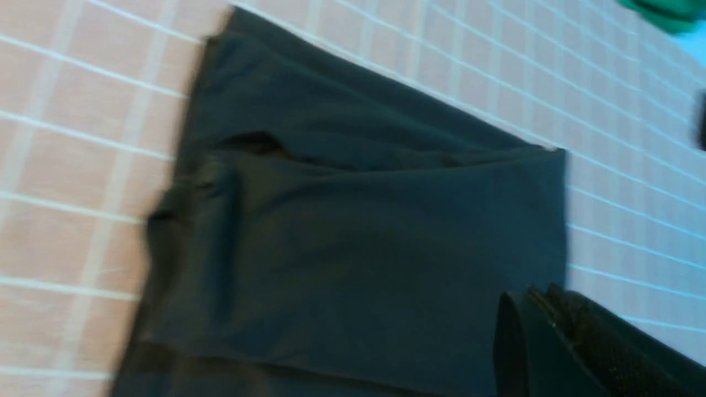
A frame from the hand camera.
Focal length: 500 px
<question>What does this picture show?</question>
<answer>A piece of folded fabric lies on a surface with a grid pattern, with part of a gripper visible at the lower right.</answer>
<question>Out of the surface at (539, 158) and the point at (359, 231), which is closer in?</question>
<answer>the point at (359, 231)</answer>
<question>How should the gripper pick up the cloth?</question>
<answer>Pinch a raised fold gently.</answer>
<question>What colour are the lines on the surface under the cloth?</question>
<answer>The lines are white.</answer>
